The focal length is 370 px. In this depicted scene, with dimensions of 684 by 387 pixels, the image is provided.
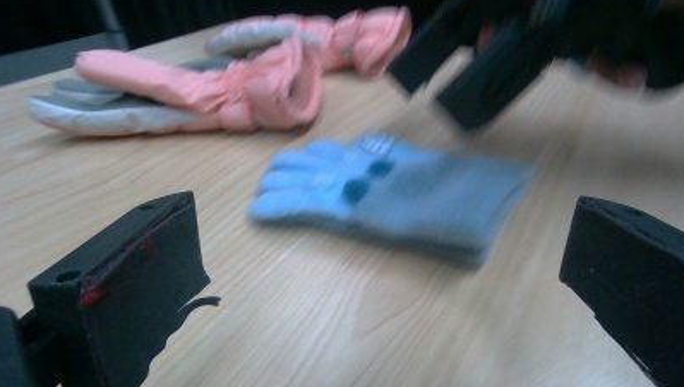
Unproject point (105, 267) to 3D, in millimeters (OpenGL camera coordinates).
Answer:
(-39, -12, -61)

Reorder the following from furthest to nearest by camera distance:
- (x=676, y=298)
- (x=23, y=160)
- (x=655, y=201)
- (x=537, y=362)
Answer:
1. (x=23, y=160)
2. (x=655, y=201)
3. (x=537, y=362)
4. (x=676, y=298)

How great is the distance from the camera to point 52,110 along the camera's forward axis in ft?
0.85

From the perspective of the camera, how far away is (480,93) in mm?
139

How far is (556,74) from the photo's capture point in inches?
13.74

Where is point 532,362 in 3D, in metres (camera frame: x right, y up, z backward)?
(0.067, -0.060, -0.129)

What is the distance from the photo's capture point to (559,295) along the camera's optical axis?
151 millimetres

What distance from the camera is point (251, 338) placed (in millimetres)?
141

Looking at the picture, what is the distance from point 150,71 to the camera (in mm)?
260

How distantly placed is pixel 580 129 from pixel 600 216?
0.22 metres

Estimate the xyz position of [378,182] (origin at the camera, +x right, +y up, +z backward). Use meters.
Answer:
(0.019, 0.006, -0.197)

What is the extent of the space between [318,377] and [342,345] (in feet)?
0.05

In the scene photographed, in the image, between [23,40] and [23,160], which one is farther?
[23,40]

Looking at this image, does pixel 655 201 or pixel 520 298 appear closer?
pixel 520 298

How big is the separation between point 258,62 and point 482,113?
0.19 m

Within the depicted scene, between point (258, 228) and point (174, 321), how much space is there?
113mm

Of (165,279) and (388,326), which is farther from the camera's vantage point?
(388,326)

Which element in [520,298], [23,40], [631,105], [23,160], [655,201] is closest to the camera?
[520,298]

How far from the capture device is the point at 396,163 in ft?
0.68

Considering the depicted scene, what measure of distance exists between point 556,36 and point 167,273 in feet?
0.49

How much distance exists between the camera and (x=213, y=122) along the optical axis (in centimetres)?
26.8

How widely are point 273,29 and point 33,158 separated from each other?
22.1 cm

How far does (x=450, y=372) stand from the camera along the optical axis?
0.13 m
